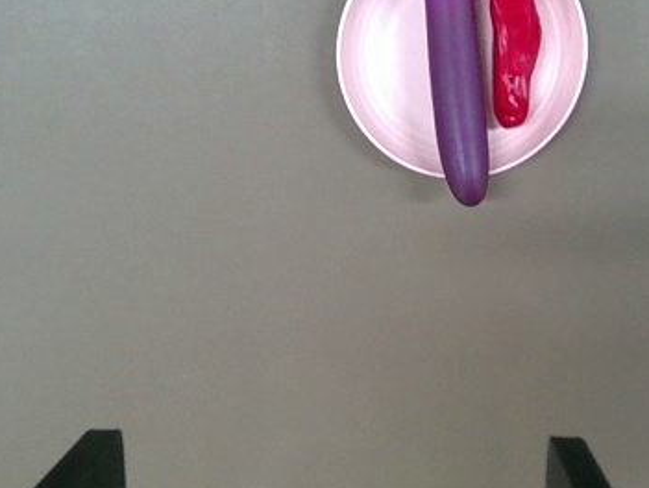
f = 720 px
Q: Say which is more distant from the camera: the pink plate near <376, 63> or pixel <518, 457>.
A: Pixel <518, 457>.
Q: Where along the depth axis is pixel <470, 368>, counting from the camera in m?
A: 0.656 meters.
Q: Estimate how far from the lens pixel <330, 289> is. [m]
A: 0.644 meters.
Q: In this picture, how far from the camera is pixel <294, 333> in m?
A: 0.659 meters.
